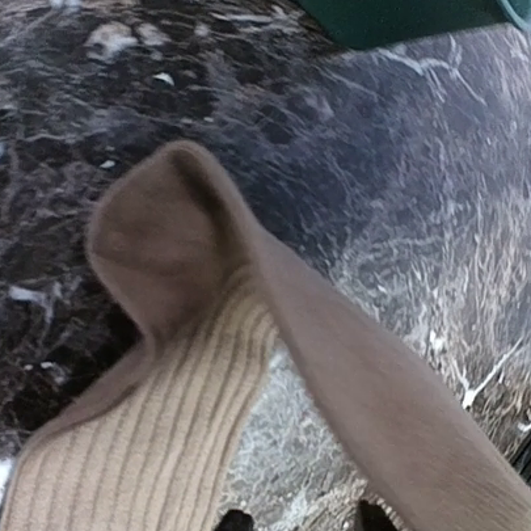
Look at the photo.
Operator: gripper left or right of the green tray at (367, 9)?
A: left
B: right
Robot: A
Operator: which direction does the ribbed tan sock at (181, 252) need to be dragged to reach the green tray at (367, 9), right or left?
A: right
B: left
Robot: A
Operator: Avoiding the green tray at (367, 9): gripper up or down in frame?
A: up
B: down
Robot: B
